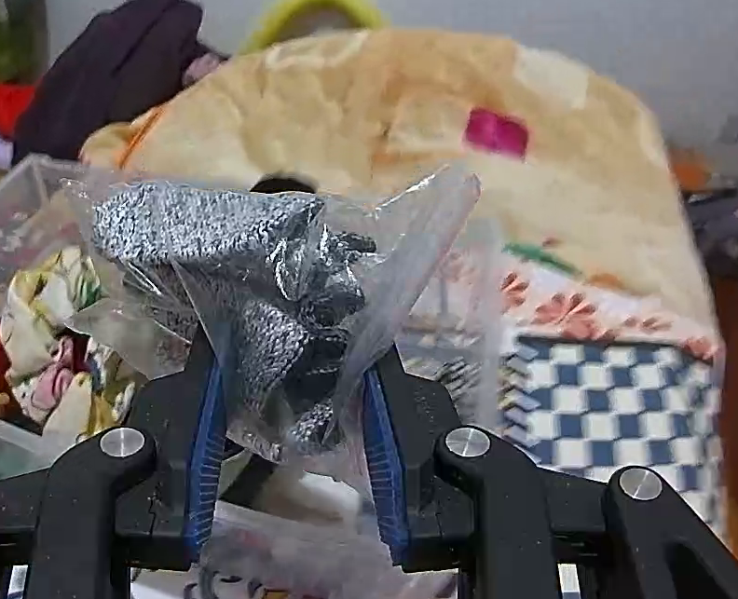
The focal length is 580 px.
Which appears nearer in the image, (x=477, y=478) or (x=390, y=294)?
(x=477, y=478)

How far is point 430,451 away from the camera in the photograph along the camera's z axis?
0.086 metres

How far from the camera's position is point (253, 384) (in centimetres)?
11.5

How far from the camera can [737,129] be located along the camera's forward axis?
1484 mm

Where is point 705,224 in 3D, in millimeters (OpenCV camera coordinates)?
(825, -142, 1224)

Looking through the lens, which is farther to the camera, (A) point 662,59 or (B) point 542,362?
(A) point 662,59

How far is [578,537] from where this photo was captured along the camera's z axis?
0.073 m

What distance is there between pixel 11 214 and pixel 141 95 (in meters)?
0.596

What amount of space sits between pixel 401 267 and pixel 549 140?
0.660 meters

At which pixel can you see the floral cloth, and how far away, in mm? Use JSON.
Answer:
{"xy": [47, 314], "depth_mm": 199}

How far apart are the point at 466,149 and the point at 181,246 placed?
59.0 centimetres

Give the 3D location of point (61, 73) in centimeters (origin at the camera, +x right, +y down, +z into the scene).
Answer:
(-50.2, -36.0, 79.4)

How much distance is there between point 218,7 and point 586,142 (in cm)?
118.3

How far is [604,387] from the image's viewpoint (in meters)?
0.270

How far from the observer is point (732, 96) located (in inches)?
55.73

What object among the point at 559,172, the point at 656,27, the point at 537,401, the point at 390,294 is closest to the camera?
the point at 390,294

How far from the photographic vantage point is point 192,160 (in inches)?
26.38

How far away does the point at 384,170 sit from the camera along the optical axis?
25.46 inches
